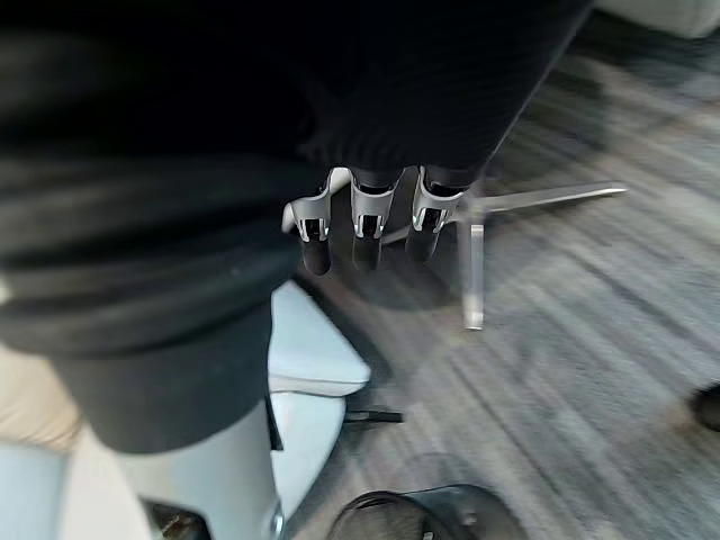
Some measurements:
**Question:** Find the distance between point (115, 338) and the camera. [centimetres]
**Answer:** 4.9 centimetres

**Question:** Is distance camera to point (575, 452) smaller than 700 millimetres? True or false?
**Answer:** True

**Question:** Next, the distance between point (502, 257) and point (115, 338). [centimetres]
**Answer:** 67.5 centimetres

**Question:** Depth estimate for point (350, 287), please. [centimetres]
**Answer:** 89.0 centimetres

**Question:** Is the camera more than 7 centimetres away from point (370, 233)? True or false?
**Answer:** True

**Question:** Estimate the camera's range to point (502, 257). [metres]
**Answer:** 0.640 metres

